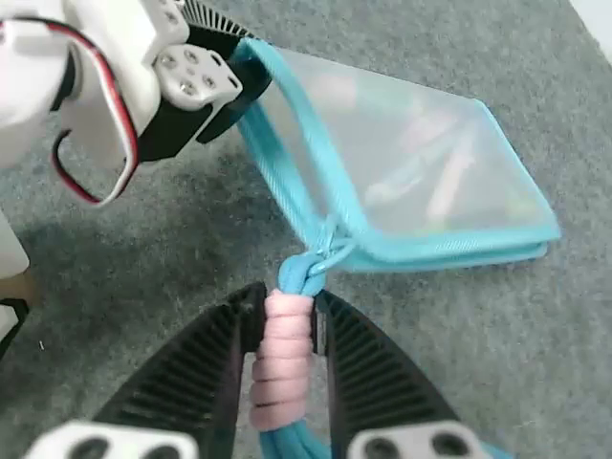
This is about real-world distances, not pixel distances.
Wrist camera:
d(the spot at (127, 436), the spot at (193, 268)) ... 202 millimeters
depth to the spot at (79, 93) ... 135 millimeters
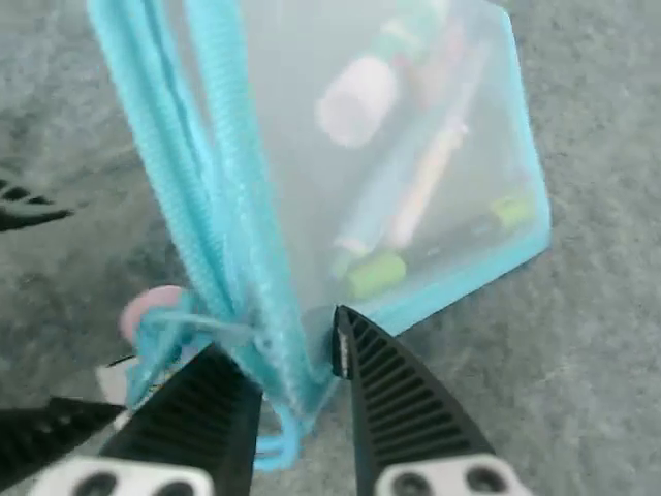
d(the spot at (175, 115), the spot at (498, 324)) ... 187 millimeters
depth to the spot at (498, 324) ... 235 millimeters
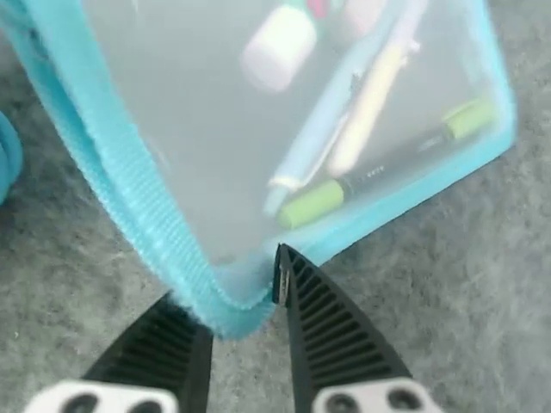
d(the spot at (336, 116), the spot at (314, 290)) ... 95 millimeters
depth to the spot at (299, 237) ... 157 millimeters
